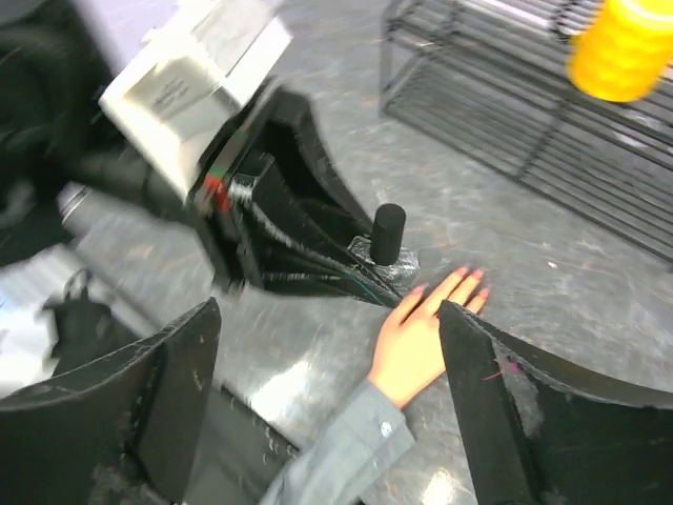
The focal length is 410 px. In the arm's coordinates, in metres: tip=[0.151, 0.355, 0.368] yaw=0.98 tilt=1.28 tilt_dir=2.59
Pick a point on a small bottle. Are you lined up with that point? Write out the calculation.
Small bottle: pixel (623, 55)
Going straight down, the gripper lands at: (367, 391)
Error right in the image ≈ 0.255 m
Error up in the image ≈ 0.280 m
Image right, in the arm's axes = (cos(yaw), sin(yaw)) = (cos(0.98), sin(0.98)) = (0.557, 0.830)
Image up, in the arm's axes = (-sin(yaw), cos(yaw)) = (-0.830, 0.557)
Move = error right × image right + error up × image up = 0.255 × (0.557, 0.830) + 0.280 × (-0.830, 0.557) = (-0.090, 0.368) m
Goal = tip + move = (0.151, 0.355) + (-0.090, 0.368) = (0.061, 0.723) m
Length of the move = √((-0.090)² + 0.368²) = 0.379 m
Lined up (within 0.02 m)? 0.379 ≥ 0.02, so no
